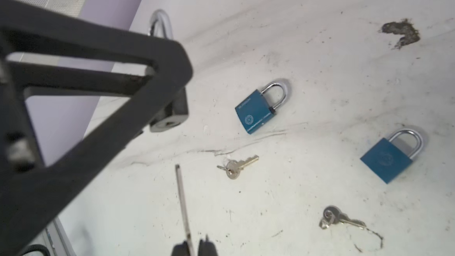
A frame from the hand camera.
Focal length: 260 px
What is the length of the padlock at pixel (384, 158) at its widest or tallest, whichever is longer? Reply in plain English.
Based on the photo, the length of the padlock at pixel (384, 158) is estimated at 43 millimeters.
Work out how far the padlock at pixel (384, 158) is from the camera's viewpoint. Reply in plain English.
The z-distance from the camera to the padlock at pixel (384, 158) is 205 millimeters.
